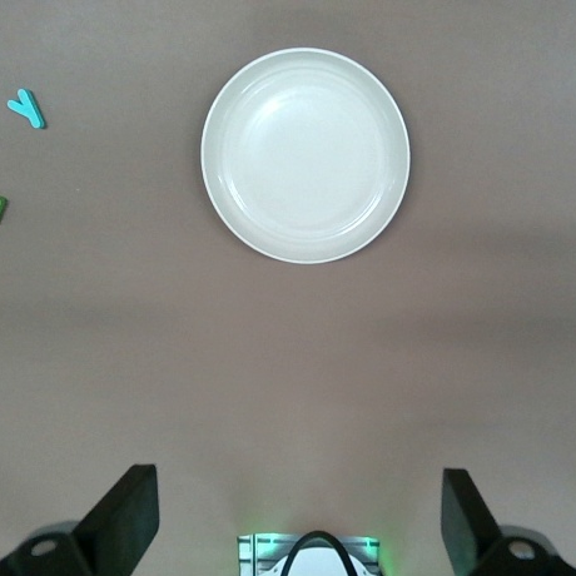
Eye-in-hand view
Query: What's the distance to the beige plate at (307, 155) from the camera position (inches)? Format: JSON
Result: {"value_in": 18.7}
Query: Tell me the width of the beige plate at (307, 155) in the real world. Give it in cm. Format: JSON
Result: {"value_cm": 19.9}
